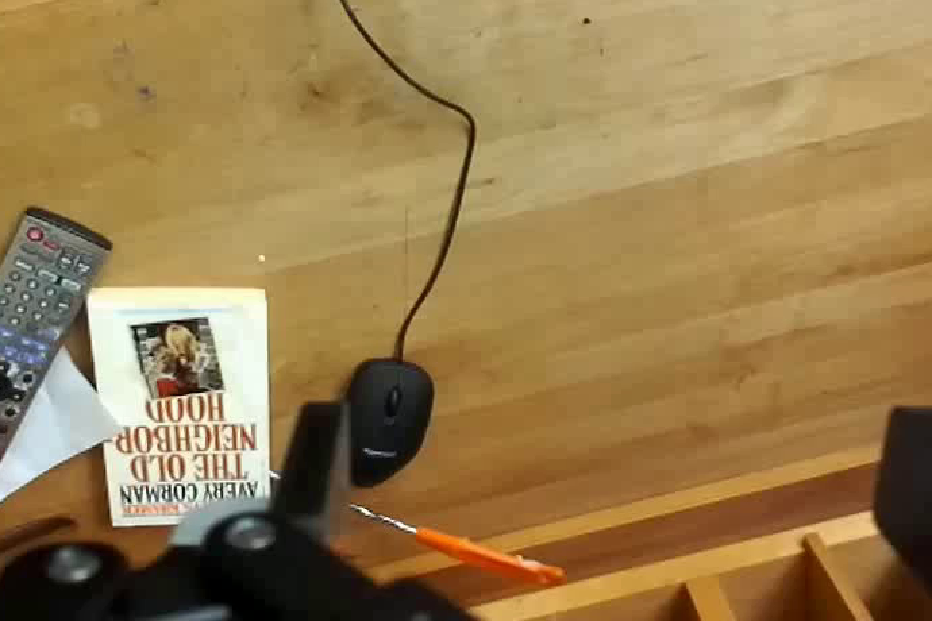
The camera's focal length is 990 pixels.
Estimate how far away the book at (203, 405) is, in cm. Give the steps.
Physical size ≈ 10.1 cm
Opposite edges: (107, 407), (269, 404)
Size in pixels = sqrt((269 - 107)^2 + (407 - 404)^2) = 162 px
Depth = focal length * physical size / size in pixels = 990 * 10.1 / 162 = 61.7 cm
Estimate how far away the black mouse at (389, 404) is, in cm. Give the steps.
Physical size ≈ 8.2 cm
Opposite edges: (389, 359), (389, 477)
Size in pixels = 477 - 359 = 118 px
Depth = focal length * physical size / size in pixels = 990 * 8.2 / 118 = 68.8 cm
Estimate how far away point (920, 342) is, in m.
0.71
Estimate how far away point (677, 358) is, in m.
0.69
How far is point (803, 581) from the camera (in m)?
0.58
